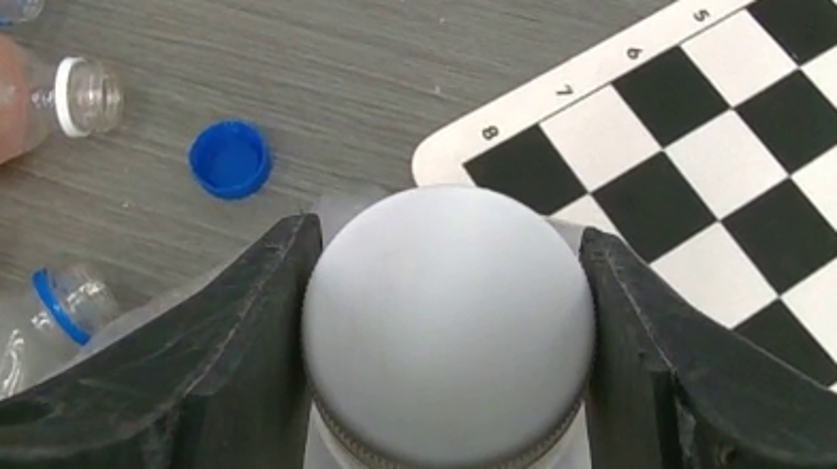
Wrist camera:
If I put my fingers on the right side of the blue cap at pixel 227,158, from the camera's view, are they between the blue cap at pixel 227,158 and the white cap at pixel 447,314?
Yes
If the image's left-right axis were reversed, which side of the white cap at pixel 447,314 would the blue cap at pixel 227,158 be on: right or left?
Right
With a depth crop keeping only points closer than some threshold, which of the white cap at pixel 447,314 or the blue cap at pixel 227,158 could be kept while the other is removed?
The white cap
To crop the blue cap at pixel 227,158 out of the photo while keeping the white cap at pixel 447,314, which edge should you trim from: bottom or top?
Top
